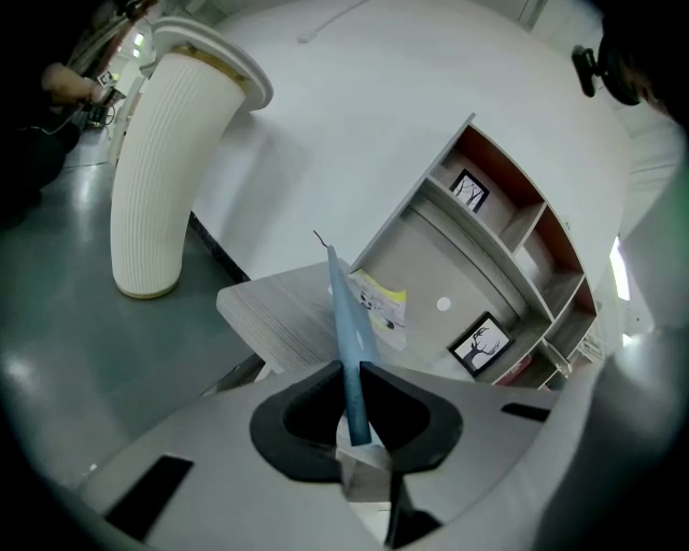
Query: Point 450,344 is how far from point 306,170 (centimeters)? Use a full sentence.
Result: A string stretched from point 306,170 to point 450,344 would measure 84.1 cm.
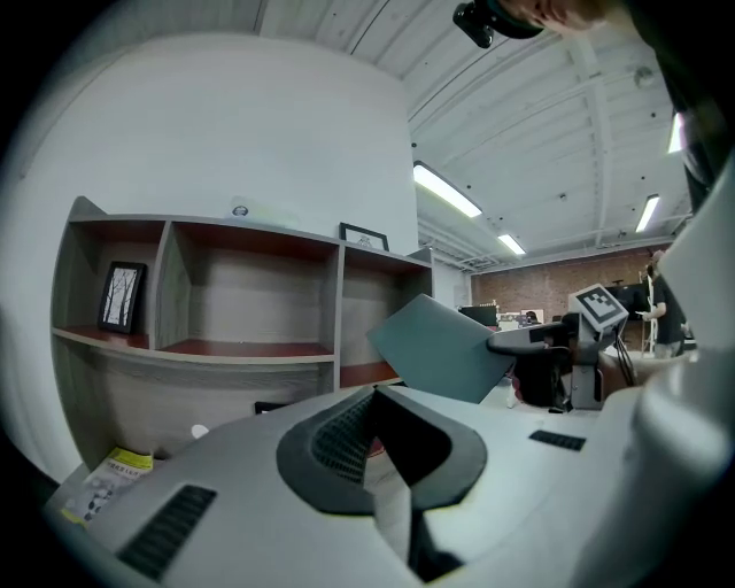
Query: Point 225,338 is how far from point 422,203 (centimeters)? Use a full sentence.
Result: A string stretched from point 422,203 to point 225,338 would measure 287.8 cm.
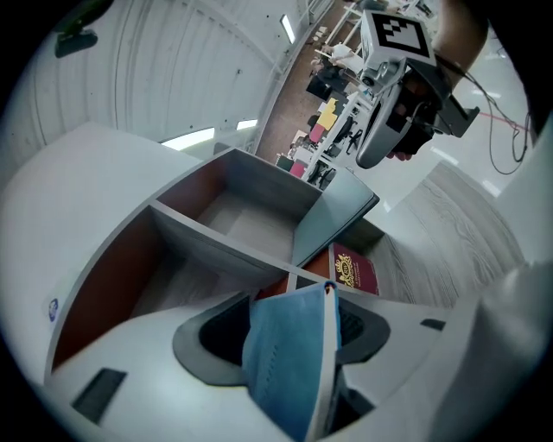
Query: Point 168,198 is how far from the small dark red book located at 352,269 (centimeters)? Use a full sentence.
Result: A string stretched from the small dark red book located at 352,269 to point 168,198 would measure 44.3 cm.
